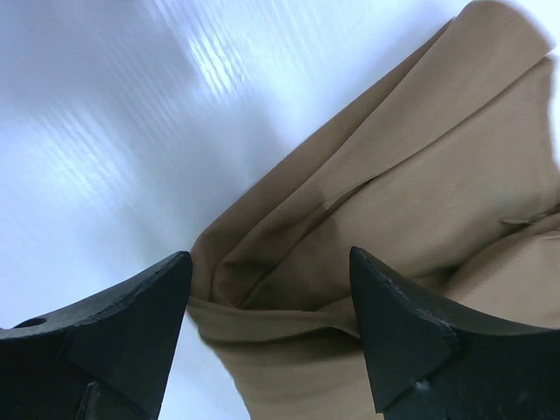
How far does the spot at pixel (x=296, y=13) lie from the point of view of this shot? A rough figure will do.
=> Roughly 15 cm.
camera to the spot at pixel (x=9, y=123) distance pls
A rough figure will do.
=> Roughly 14 cm.
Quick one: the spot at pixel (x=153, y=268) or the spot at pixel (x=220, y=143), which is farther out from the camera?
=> The spot at pixel (x=220, y=143).
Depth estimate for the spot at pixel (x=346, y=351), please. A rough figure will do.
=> Roughly 15 cm.
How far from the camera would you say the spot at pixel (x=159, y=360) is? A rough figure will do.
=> Roughly 11 cm.
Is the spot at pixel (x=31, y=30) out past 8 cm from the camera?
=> Yes.
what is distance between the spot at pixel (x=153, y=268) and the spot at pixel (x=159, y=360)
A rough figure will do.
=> Roughly 3 cm.
